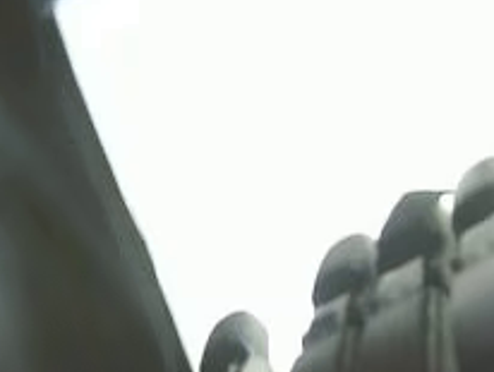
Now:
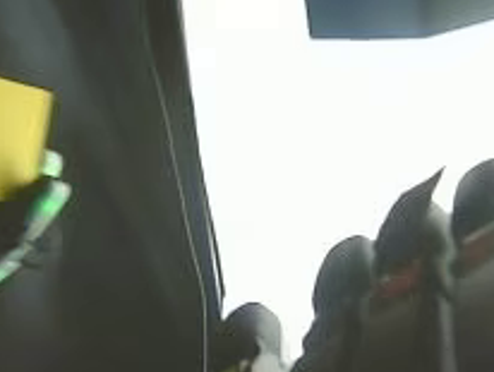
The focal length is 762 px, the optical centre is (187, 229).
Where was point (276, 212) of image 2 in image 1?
[199, 238]
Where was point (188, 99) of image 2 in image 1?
[79, 125]
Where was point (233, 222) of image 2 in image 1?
[157, 256]
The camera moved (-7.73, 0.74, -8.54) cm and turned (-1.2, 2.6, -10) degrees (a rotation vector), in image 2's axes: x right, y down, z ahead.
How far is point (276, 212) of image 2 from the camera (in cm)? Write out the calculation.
Match in image 1: (199, 238)
Lens distortion: small
With the camera's turn undone = (199, 238) rotated by (1.2, -2.6, 10) degrees = (164, 221)
Parallax in x = 164 - 276 = -112 px
Pixels from centre = 164 - 187 = -23 px
Depth = (focal length · move right - pixels from centre · move ahead) / parallax = (762 · (-7.73) - (-23) · (-8.54)) / (-112) = (-5890.26 - 196.42) / (-112) = -6086.68 / (-112) = 54.3 cm
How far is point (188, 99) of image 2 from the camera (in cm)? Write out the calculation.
Match in image 1: (79, 125)
Lens distortion: small
With the camera's turn undone = (79, 125) rotated by (1.2, -2.6, 10) degrees = (65, 88)
Parallax in x = 65 - 188 = -123 px
Pixels from centre = 65 - 187 = -122 px
Depth = (focal length · move right - pixels from centre · move ahead) / parallax = (762 · (-7.73) - (-122) · (-8.54)) / (-123) = (-5890.26 - 1041.88) / (-123) = -6932.14 / (-123) = 56.4 cm
